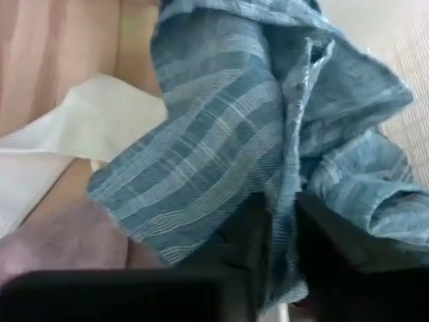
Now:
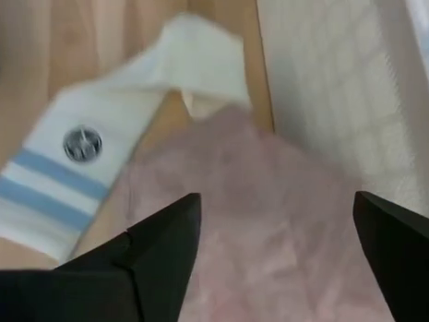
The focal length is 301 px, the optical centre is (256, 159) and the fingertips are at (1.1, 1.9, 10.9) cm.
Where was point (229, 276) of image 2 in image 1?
out of view
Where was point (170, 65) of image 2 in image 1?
[69, 132]
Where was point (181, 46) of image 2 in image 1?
[87, 110]
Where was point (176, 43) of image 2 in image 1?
[82, 107]
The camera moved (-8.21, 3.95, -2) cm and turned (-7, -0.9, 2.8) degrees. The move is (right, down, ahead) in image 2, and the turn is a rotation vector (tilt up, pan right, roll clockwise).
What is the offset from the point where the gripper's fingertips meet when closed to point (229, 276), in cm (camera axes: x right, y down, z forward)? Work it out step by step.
Same point in image 1: out of view, so can't triangulate
Estimated depth ≈ 23.4 cm
Right of the camera = (x - centre x) * depth / focal length = (229 - 256) * 23.4 / 301 = -2.1 cm
Down from the camera = (y - centre y) * depth / focal length = (276 - 159) * 23.4 / 301 = 9.1 cm
From the fingertips = (right, down, depth) - fingertips = (-2.1, 9.1, 23.4) - (1.1, 1.9, 10.9) = (-3.2, 7.2, 12.5) cm
Between the fingers? no
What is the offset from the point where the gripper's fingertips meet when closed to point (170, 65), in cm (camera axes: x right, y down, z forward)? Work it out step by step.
Same point in image 1: (69, 132)
Lens distortion: small
Corrected for the turn = (69, 132) rotated by (7, 0.9, -2.8) degrees = (70, 104)
Shift in x = 70 - 170 = -100 px
Pixels from centre = 70 - 256 = -186 px
Depth = (focal length * move right - pixels from centre * move ahead) / shift = (301 * (-8.21) - (-186) * (-2)) / (-100) = (-2471.21 - 372) / (-100) = -2843.21 / (-100) = 28.4 cm
Right of the camera = (x - centre x) * depth / focal length = (170 - 256) * 28.4 / 301 = -8.1 cm
Down from the camera = (y - centre y) * depth / focal length = (65 - 159) * 28.4 / 301 = -8.9 cm
From the fingertips = (right, down, depth) - fingertips = (-8.1, -8.9, 28.4) - (1.1, 1.9, 10.9) = (-9.2, -10.8, 17.5) cm
Between the fingers? no
